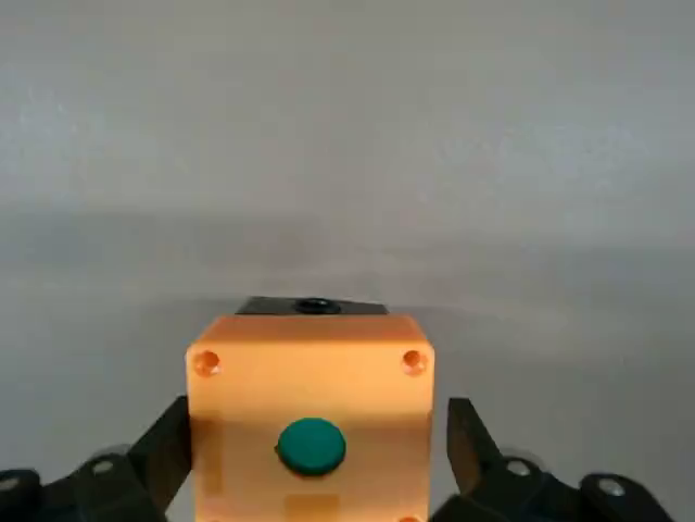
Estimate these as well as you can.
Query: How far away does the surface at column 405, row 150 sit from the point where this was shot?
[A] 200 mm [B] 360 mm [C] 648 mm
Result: A
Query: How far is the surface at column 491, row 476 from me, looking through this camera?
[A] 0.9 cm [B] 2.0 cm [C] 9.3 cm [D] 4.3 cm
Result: C
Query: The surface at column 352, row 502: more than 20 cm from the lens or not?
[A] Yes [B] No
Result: B
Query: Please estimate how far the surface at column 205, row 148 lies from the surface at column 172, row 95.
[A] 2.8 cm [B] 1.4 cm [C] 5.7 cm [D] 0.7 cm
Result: A
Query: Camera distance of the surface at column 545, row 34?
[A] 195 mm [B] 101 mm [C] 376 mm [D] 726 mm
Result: A
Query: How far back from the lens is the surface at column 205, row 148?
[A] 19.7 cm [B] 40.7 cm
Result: A
